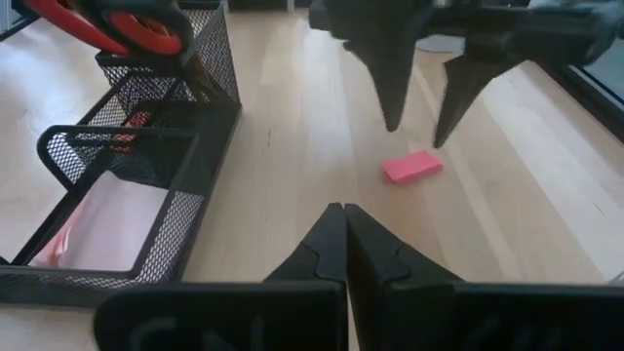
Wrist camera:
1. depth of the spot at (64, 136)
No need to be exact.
About 22 cm from the camera.
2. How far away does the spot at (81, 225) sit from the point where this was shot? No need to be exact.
The camera is 19 cm from the spot at (81, 225).
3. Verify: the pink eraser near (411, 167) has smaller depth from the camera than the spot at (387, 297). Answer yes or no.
No.
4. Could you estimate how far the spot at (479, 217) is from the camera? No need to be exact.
Estimated at 23 cm.
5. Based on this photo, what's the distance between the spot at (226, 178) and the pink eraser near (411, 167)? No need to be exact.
15 cm
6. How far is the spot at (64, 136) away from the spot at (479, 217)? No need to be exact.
Somewhere around 30 cm.
